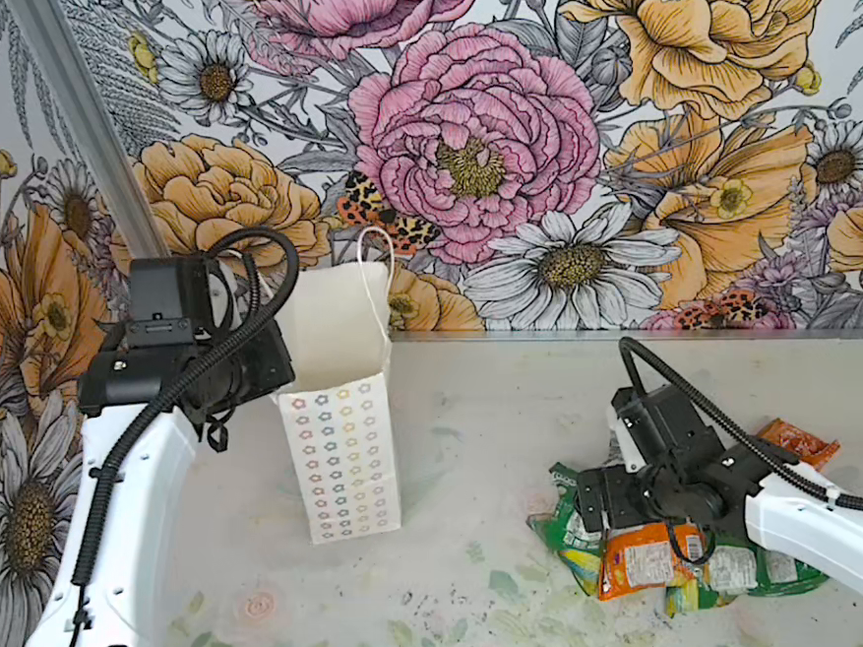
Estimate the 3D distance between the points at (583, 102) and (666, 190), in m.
0.182
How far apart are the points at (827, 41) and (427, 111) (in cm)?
50.5
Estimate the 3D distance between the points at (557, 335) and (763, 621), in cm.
57.8
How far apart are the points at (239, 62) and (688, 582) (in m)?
0.844
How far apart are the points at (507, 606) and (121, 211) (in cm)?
76.1
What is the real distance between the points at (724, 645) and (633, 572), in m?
0.139
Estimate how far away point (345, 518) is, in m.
0.914
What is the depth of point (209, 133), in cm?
99.7
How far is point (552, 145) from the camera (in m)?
1.017
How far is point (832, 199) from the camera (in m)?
1.086
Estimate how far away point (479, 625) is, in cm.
92.0
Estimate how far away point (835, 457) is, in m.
1.000
